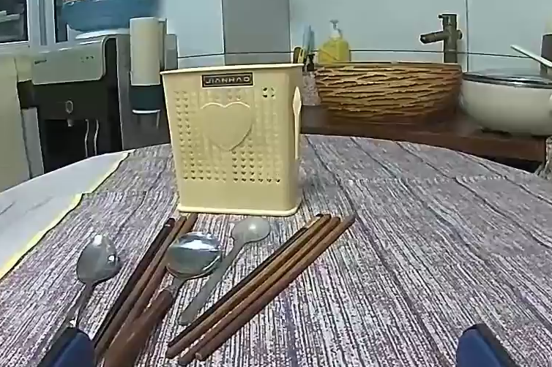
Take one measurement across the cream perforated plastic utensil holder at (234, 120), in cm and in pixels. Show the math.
Physical size: about 13.4 cm
Edges: (171, 139), (299, 139)
Apparent size = 299 - 171 = 128 px
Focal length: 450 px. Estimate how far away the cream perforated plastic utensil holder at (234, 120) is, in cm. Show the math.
Depth = focal length * physical size / apparent size = 450 * 13.4 / 128 = 47.1 cm
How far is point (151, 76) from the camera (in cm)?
101.0
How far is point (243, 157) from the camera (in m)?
0.455
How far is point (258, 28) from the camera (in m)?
1.273
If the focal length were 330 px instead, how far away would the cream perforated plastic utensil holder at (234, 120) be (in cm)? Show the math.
Depth = focal length * physical size / apparent size = 330 * 13.4 / 128 = 34.5 cm
